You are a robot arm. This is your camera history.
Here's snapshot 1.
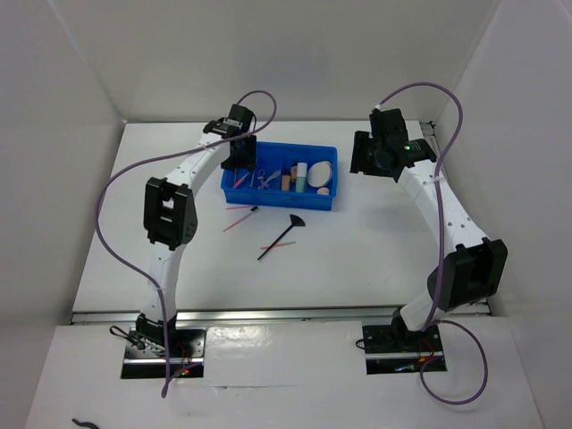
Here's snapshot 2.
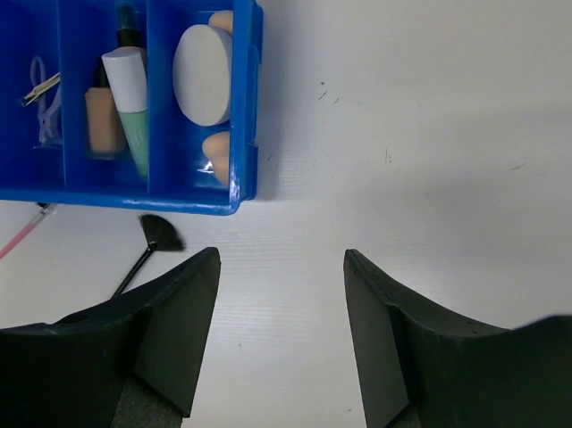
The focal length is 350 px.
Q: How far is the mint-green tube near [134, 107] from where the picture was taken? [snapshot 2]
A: 30.3 cm.
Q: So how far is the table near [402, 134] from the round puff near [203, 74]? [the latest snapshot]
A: 19.3 cm.
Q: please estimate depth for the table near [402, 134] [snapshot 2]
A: 33.7 cm.
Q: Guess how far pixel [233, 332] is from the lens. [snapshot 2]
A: 39.0 cm.
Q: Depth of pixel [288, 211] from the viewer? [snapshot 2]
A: 36.2 cm.
